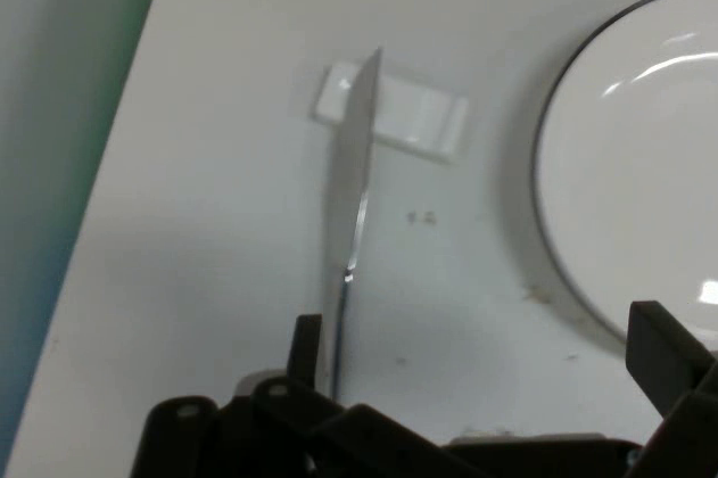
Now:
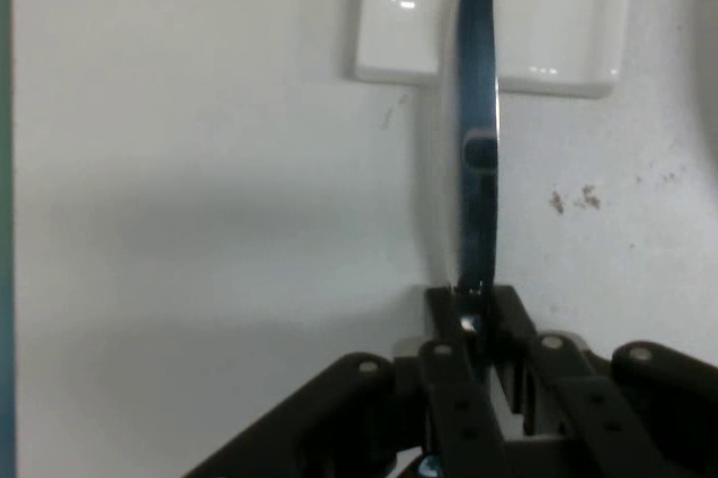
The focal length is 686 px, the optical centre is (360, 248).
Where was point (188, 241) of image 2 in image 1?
[196, 191]
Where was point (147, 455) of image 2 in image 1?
[136, 311]
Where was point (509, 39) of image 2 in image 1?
[397, 118]
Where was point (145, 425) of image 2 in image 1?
[140, 292]
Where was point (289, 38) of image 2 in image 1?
[284, 92]
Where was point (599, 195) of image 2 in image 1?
[434, 218]
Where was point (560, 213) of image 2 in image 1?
[411, 223]
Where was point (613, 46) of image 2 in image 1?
[451, 134]
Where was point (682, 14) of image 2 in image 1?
[501, 128]
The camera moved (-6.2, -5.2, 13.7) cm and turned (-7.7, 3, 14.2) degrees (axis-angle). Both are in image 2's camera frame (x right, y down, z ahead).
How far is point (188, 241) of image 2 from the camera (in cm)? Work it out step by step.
In image 1: (196, 191)
Lens distortion: small
With the camera's turn undone = (196, 191) rotated by (7.7, -3, -14.2) degrees = (134, 144)
Shift in y = 144 - 241 = -97 px
Pixels from centre = 144 - 248 = -104 px
Depth = (focal length × move down - pixels from centre × move ahead) / shift = (686 × (-5.2) - (-104) × 13.7) / (-97) = (-3567.2 - (-1424.8)) / (-97) = -2142.4 / (-97) = 22.1 cm
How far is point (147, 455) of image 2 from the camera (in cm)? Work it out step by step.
In image 1: (136, 311)
Lens distortion: small
With the camera's turn undone = (136, 311) rotated by (7.7, -3, -14.2) degrees = (109, 278)
Shift in y = 278 - 455 = -177 px
Pixels from centre = 278 - 248 = 30 px
Depth = (focal length × move down - pixels from centre × move ahead) / shift = (686 × (-5.2) - 30 × 13.7) / (-177) = (-3567.2 - 411) / (-177) = -3978.2 / (-177) = 22.5 cm
